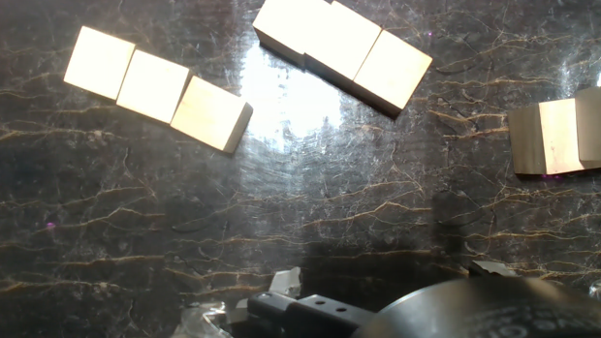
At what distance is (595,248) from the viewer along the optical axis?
421 mm

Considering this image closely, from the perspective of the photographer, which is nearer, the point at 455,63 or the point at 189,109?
the point at 189,109

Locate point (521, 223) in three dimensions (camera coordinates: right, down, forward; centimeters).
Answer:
(21.4, 5.2, 42.2)

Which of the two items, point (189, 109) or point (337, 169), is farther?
point (337, 169)

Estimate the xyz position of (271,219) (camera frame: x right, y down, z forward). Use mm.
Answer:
(-28, 49, 427)

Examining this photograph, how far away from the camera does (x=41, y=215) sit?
1.414 ft

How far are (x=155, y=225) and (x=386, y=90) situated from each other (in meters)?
0.252

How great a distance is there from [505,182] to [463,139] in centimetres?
5.7

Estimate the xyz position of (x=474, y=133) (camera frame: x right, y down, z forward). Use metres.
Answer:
(0.168, -0.035, 0.422)

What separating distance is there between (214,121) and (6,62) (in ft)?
0.736

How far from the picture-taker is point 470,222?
42.3cm

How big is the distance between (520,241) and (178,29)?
38.7 centimetres

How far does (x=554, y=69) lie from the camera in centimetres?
41.9

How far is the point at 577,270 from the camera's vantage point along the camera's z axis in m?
0.422

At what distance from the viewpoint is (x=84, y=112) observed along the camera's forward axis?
1.405 feet

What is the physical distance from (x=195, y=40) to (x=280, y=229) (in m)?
0.200

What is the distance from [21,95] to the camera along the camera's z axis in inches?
16.88

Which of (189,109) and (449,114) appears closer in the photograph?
(189,109)

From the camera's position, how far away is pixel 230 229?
0.428 metres

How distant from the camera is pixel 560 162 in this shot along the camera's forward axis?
0.363m

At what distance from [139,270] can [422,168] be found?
293mm
